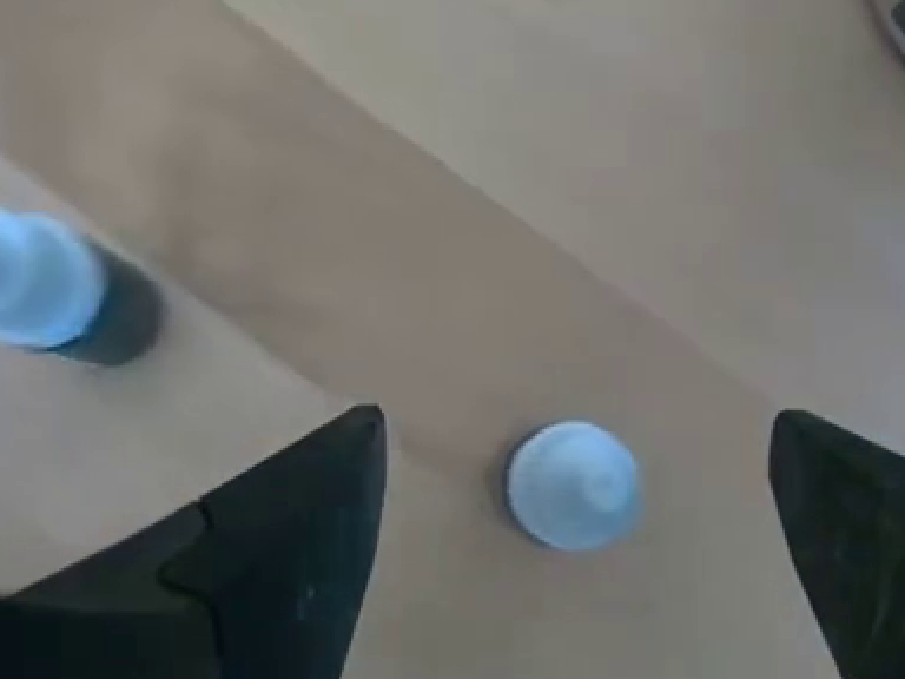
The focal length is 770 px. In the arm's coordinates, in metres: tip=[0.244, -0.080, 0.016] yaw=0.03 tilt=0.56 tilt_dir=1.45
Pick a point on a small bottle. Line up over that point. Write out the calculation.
Small bottle: at (573, 484)
Where the gripper would land: (559, 461)
Offset right in the image ≈ 0.003 m
Offset up in the image ≈ -0.004 m
Image right, in the arm's axes = (cos(yaw), sin(yaw)) = (cos(0.03), sin(0.03)) = (1.000, 0.030)
Image up, in the arm's axes = (-sin(yaw), cos(yaw)) = (-0.030, 1.000)
Move = offset right * image right + offset up * image up = 0.003 * (1.000, 0.030) + (-0.004) * (-0.030, 1.000) = (0.003, -0.004) m
New position = tip + move = (0.244, -0.080) + (0.003, -0.004) = (0.247, -0.084) m
Distance to move = sqrt(0.003^2 + (-0.004)^2) = 0.005 m
Lined up before the move (within 0.02 m)? 0.005 < 0.02, so yes
